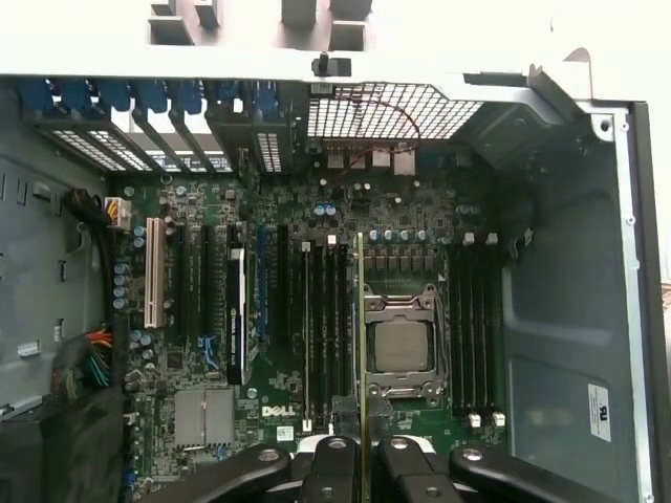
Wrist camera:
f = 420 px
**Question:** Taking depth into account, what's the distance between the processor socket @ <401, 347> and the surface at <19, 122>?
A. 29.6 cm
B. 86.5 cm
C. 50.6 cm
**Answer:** A

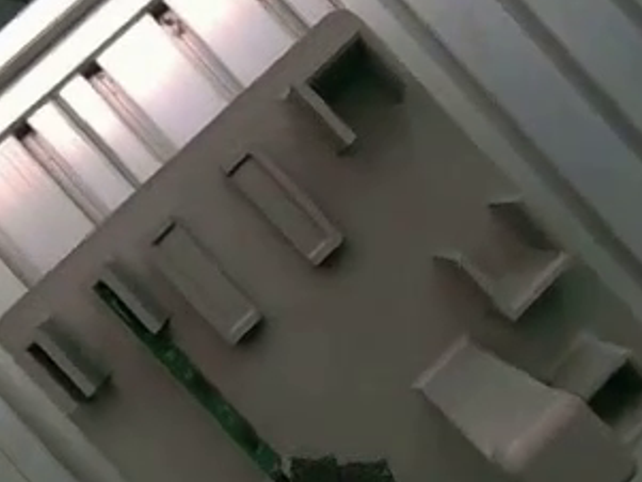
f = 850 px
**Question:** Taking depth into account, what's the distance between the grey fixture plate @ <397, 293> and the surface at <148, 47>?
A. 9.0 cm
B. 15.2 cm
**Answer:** B

